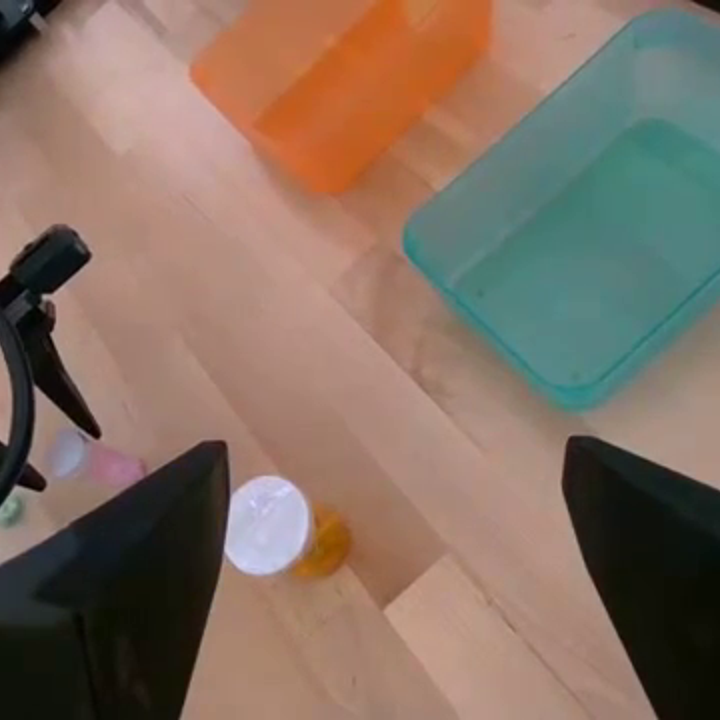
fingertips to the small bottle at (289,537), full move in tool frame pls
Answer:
35 mm to the left, 125 mm down and 153 mm forward.
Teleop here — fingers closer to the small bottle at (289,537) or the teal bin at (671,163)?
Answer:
The small bottle.
